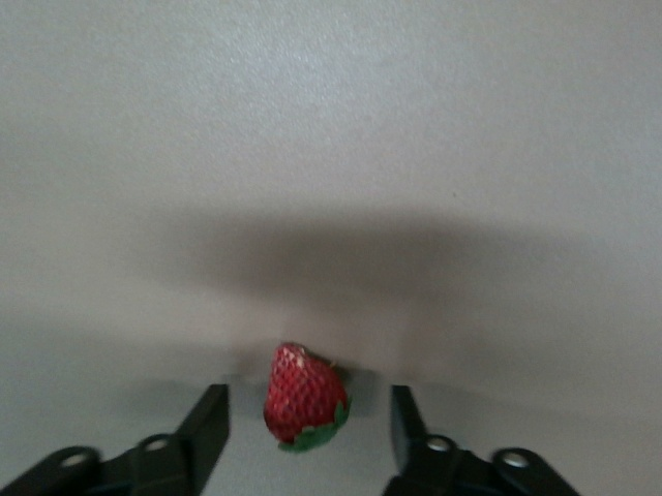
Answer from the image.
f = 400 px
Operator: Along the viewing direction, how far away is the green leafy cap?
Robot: 13.7cm.
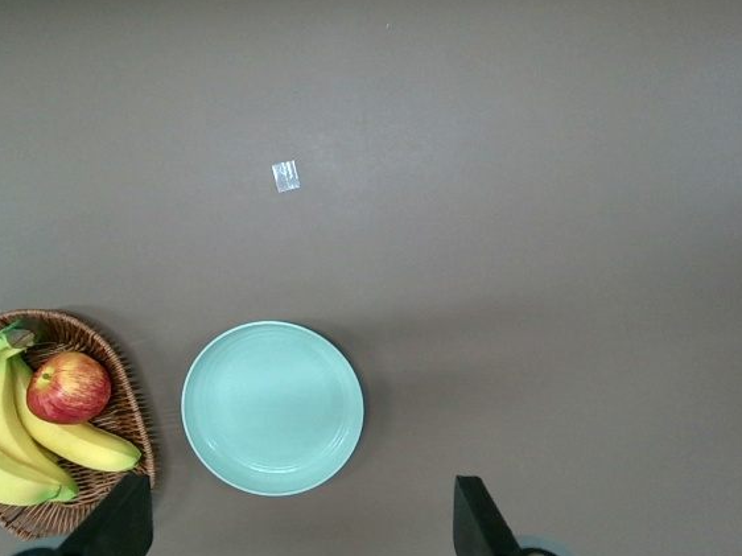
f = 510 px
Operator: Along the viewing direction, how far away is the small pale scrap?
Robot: 54.6cm.
